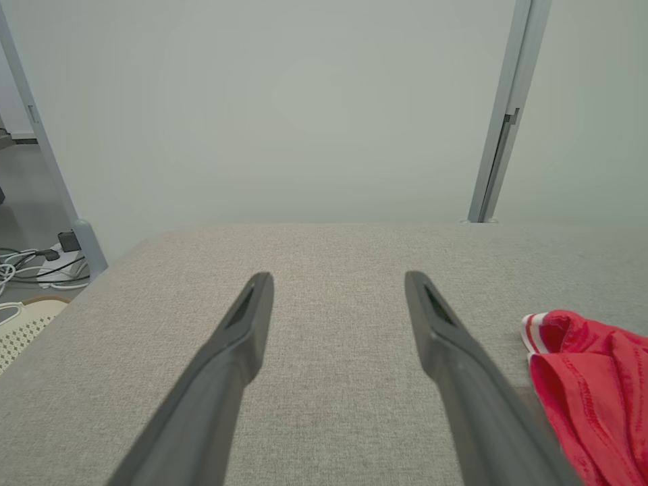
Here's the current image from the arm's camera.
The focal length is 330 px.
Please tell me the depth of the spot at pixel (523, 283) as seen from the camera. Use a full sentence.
The scene depth at the spot at pixel (523, 283) is 344 mm.

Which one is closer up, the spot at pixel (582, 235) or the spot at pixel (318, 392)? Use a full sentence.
Looking at the spot at pixel (582, 235) and the spot at pixel (318, 392), what sits nearer the lens is the spot at pixel (318, 392).

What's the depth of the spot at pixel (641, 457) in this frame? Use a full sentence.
The spot at pixel (641, 457) is at a depth of 162 mm.

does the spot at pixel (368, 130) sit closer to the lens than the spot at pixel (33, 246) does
yes

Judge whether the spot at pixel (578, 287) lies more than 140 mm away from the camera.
yes

